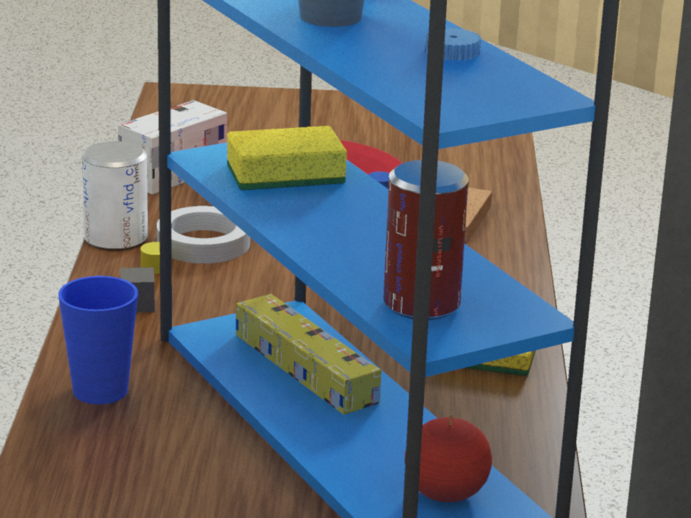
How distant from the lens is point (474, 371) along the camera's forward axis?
6.495ft

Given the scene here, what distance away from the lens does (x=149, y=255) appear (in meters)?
2.157

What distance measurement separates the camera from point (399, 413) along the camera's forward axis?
187.0 cm

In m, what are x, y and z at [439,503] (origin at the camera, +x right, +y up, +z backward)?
(0.084, -0.220, -1.725)

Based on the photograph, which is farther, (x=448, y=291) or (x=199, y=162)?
(x=199, y=162)

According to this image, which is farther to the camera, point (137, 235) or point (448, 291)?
point (137, 235)

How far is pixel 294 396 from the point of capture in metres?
1.894

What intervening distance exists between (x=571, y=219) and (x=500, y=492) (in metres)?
2.811

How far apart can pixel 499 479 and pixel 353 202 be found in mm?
298

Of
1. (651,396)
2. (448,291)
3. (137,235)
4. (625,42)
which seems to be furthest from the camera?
(625,42)

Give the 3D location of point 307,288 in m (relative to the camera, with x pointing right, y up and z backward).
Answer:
(-0.042, -0.033, -2.143)

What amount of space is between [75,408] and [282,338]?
0.217m

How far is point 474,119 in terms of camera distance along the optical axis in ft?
4.889

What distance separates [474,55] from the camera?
5.318 ft

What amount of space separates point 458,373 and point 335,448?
22.0cm

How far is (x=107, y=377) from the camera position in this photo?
6.161ft

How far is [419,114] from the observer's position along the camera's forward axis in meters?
1.496
